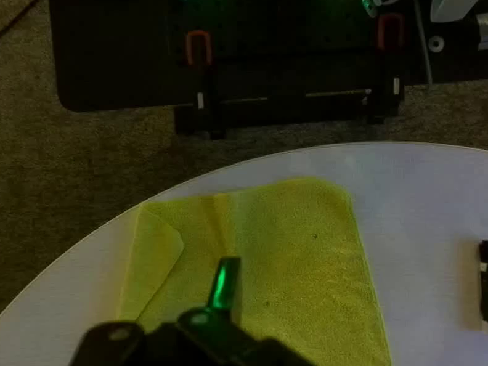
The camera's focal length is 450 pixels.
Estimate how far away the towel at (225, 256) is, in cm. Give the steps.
Actual span ≈ 31.8 cm
Endpoints: (134, 238), (373, 287)
Apparent span = √((373 - 134)² + (287 - 238)²) = 244 px
Distance from the camera = focal length · actual span / apparent span = 450 · 31.8 / 244 = 58.6 cm
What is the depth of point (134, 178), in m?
1.317
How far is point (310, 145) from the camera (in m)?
1.271
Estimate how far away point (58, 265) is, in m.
0.603
